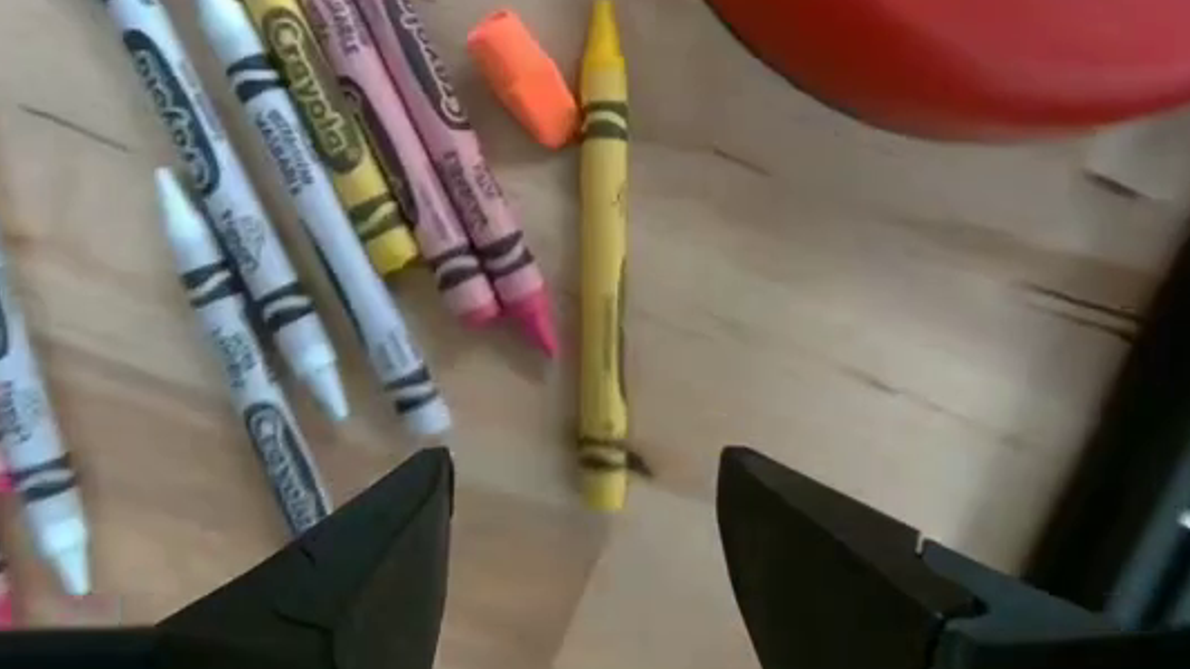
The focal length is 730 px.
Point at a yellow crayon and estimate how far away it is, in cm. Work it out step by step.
Pixel: (605, 457)
Edges: (603, 1), (603, 509)
Apparent size = 509 - 1 = 508 px
True size ~ 9.3 cm
Distance = focal length * true size / apparent size = 730 * 9.3 / 508 = 13.4 cm
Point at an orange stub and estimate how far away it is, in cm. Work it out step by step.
Pixel: (520, 70)
Edges: (485, 21), (570, 140)
Apparent size = sqrt((570 - 485)**2 + (140 - 21)**2) = 146 px
True size ~ 2.5 cm
Distance = focal length * true size / apparent size = 730 * 2.5 / 146 = 12.5 cm
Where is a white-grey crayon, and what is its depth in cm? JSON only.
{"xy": [206, 274], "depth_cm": 12.7}
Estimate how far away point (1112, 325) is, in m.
0.146
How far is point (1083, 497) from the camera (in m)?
0.148
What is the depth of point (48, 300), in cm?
13.2
